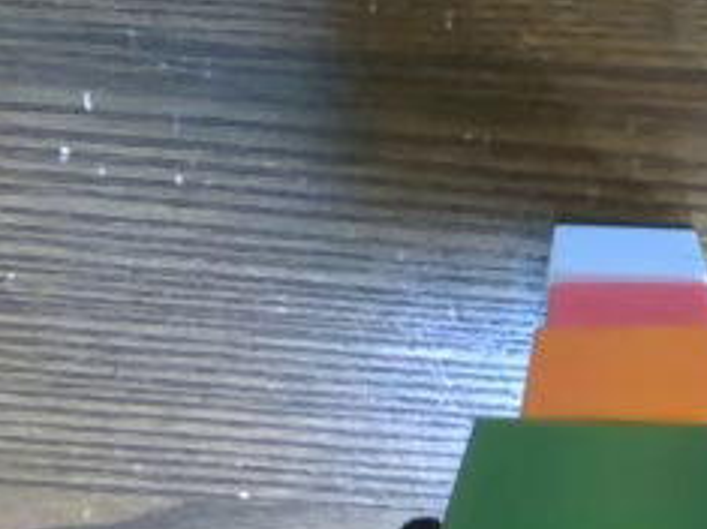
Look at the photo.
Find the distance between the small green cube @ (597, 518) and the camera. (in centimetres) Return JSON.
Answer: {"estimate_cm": 8.4}
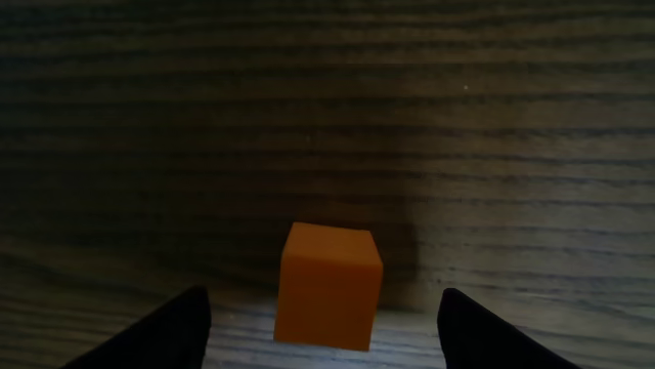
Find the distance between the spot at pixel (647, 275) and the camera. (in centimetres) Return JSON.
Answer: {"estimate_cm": 11.6}
